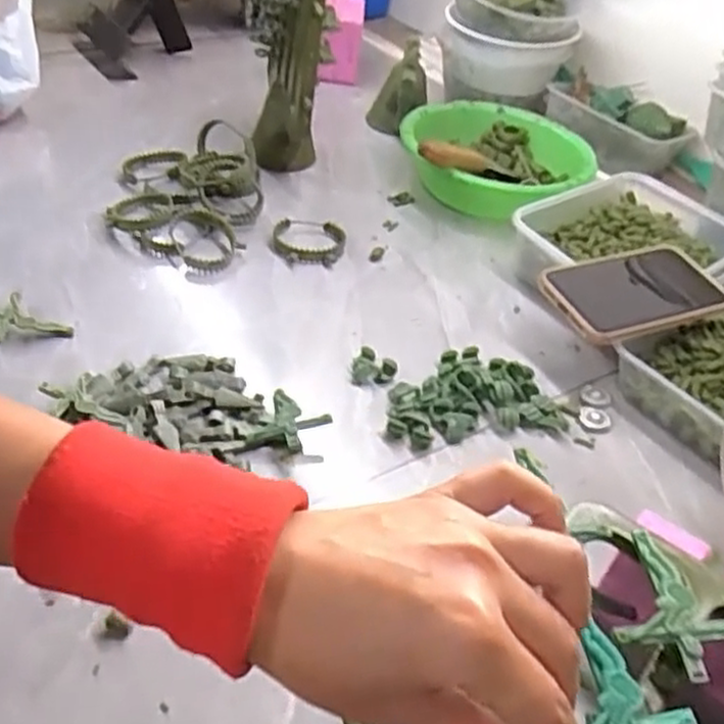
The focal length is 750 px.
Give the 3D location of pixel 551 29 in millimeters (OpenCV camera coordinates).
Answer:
(215, -379, 861)

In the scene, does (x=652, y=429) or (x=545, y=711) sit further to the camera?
(x=652, y=429)

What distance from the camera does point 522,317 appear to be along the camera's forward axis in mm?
681

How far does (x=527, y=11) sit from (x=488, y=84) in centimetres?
9.0

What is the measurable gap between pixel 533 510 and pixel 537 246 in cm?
43.1

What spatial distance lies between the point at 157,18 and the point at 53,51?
151 mm

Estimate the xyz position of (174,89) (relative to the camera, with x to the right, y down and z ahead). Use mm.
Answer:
(-253, -368, 989)

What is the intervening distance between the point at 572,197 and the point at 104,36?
2.150 ft

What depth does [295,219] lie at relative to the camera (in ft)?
2.39

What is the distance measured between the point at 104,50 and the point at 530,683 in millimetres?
990

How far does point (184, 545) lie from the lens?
0.802 ft

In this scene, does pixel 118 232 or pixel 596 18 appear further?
pixel 596 18

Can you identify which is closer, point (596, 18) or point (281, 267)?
point (281, 267)

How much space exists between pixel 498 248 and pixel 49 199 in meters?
0.46

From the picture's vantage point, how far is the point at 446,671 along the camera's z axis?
0.24m

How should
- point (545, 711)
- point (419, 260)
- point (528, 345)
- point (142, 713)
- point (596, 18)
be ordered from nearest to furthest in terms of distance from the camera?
point (545, 711) → point (142, 713) → point (528, 345) → point (419, 260) → point (596, 18)

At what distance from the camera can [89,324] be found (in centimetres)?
59.6

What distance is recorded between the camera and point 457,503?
0.28 metres

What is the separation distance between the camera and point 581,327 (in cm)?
58.1

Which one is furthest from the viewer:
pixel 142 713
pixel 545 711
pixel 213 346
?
pixel 213 346

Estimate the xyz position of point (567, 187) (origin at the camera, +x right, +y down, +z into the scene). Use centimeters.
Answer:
(20.2, -17.3, 75.5)

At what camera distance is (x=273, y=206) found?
0.75 meters

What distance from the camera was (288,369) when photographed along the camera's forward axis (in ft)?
1.89
